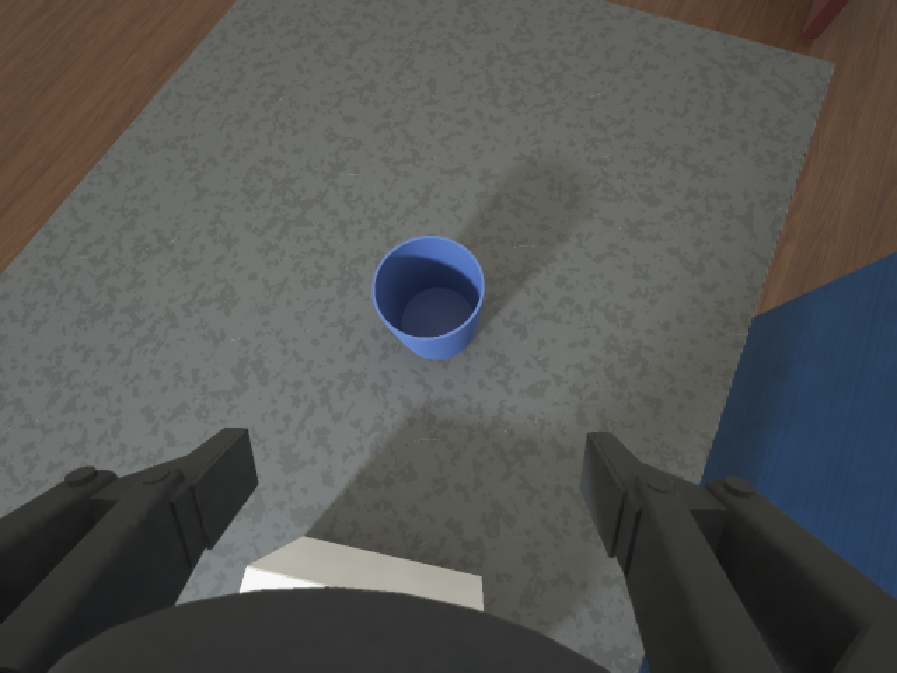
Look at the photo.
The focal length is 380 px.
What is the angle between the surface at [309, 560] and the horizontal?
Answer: 90°
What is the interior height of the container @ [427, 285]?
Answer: 3.1 inches
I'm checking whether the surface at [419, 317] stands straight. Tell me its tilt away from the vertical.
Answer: 90°
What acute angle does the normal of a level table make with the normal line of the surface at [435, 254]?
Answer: 87°
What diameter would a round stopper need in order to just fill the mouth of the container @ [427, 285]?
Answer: 3.0 inches
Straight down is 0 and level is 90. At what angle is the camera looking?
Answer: 17°
